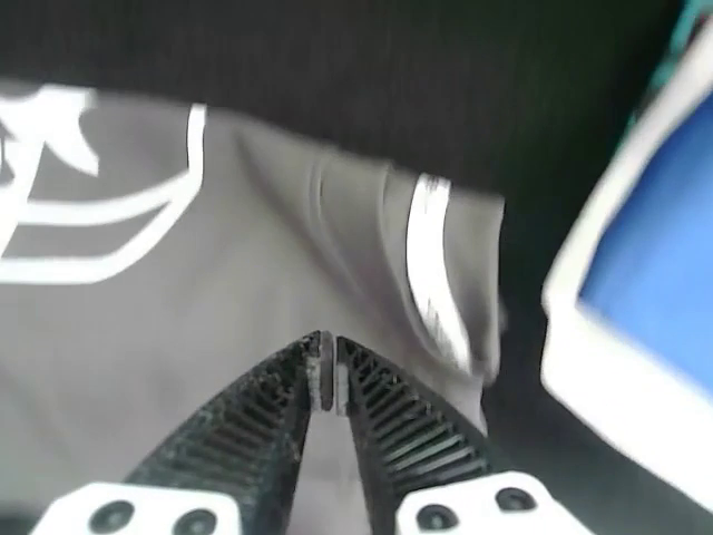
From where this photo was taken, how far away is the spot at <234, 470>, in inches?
roughly 2.9in
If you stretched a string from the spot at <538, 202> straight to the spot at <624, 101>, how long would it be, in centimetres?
roughly 5.1cm
